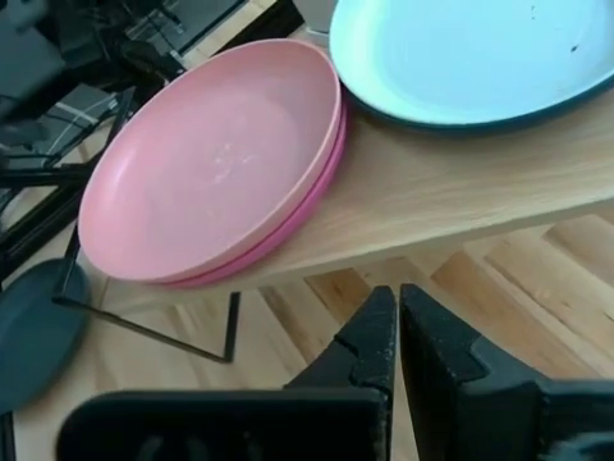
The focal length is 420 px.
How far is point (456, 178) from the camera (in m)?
0.23
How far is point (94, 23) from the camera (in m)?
0.51
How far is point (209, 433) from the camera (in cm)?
3.6
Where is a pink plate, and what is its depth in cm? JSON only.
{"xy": [212, 164], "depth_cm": 30.4}
